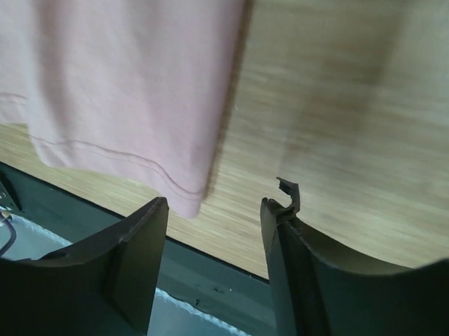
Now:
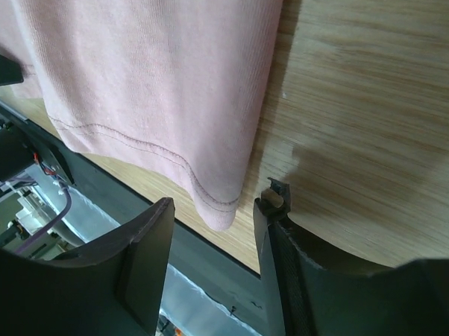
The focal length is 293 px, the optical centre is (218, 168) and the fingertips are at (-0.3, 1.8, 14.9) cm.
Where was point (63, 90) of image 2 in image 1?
[52, 112]
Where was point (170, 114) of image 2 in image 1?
[148, 128]
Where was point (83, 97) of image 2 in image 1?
[68, 118]
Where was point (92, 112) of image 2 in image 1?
[74, 130]
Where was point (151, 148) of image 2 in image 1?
[127, 157]
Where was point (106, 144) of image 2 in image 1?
[83, 158]
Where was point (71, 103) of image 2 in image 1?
[57, 123]
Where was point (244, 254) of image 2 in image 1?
[205, 242]
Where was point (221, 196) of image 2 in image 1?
[193, 188]
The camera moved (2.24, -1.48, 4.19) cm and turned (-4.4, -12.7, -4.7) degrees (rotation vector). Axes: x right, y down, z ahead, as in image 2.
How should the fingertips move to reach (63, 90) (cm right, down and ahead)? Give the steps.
Match in image 1: (52, 112)
Lens distortion: small
Corrected for the turn = (52, 112) rotated by (4.4, 12.7, 4.7) degrees = (133, 84)
Shift in x = 133 - 63 = 70 px
Pixels from centre = 133 - 218 = -85 px
Depth = (focal length · move right - pixels from centre · move ahead) / shift = (293 · 2.24 - (-85) · 4.19) / 70 = (656.32 - (-356.15)) / 70 = 1012.47 / 70 = 14.5 cm
Right of the camera = (x - centre x) · depth / focal length = (63 - 218) · 14.5 / 293 = -7.7 cm
Down from the camera = (y - centre y) · depth / focal length = (90 - 168) · 14.5 / 293 = -3.9 cm
Offset = (right, down, depth) - fingertips = (-7.7, -3.9, 14.5) - (-0.3, 1.8, 14.9) = (-7.4, -5.7, -0.4) cm
If I closed now, would that point be between the fingertips? no
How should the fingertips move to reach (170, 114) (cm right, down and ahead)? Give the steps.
Match in image 1: (148, 128)
Lens distortion: small
Corrected for the turn = (148, 128) rotated by (4.4, 12.7, 4.7) degrees = (218, 103)
Shift in x = 218 - 170 = 48 px
Pixels from centre = 218 - 218 = 0 px
Depth = (focal length · move right - pixels from centre · move ahead) / shift = (293 · 2.24 - 0 · 4.19) / 48 = (656.32 - 0) / 48 = 656.32 / 48 = 13.7 cm
Right of the camera = (x - centre x) · depth / focal length = (170 - 218) · 13.7 / 293 = -2.2 cm
Down from the camera = (y - centre y) · depth / focal length = (114 - 168) · 13.7 / 293 = -2.5 cm
Offset = (right, down, depth) - fingertips = (-2.2, -2.5, 13.7) - (-0.3, 1.8, 14.9) = (-1.9, -4.3, -1.2) cm
If I closed now, would that point be between the fingertips? no
